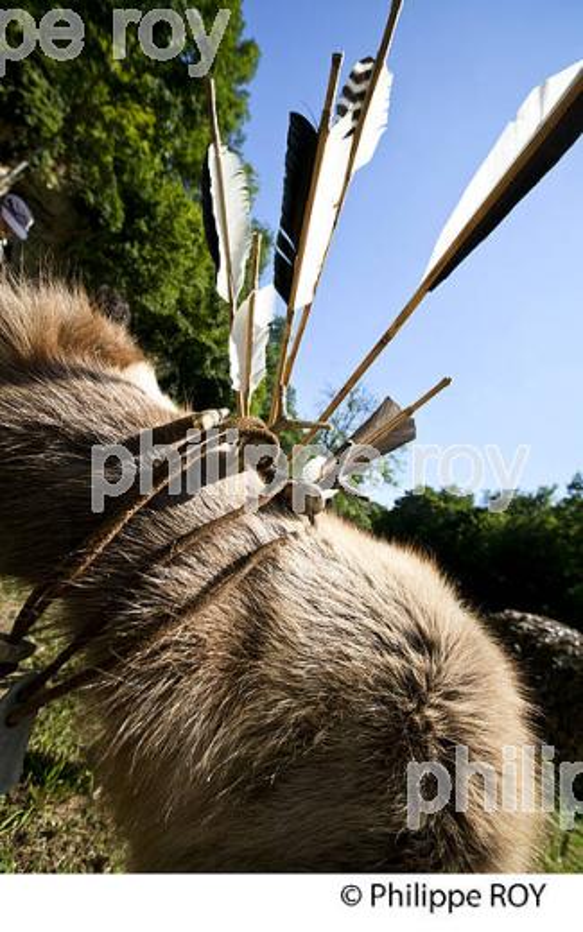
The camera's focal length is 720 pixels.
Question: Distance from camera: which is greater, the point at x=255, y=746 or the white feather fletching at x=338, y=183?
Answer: white feather fletching at x=338, y=183

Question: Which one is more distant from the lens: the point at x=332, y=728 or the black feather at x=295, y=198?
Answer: black feather at x=295, y=198

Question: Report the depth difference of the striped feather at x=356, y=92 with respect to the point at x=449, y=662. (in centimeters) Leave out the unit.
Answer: 14.9

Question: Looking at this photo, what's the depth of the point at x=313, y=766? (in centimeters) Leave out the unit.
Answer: 47.7

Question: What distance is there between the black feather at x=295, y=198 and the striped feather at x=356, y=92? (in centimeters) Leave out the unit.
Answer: 11.1

